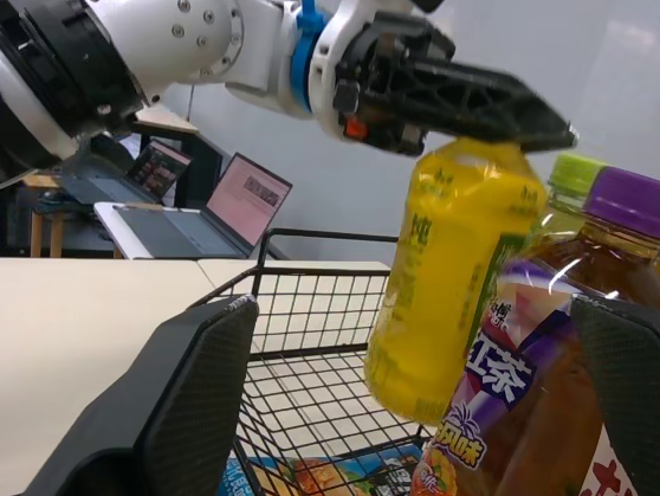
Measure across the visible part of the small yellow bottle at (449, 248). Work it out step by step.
Actual size: about 13.7 cm
Endpoints: (377, 398), (500, 144)
Size in pixels = sqrt((500 - 377)^2 + (398 - 144)^2) = 282 px
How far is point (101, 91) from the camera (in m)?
0.234
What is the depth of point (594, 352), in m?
0.095
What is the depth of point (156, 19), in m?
0.228
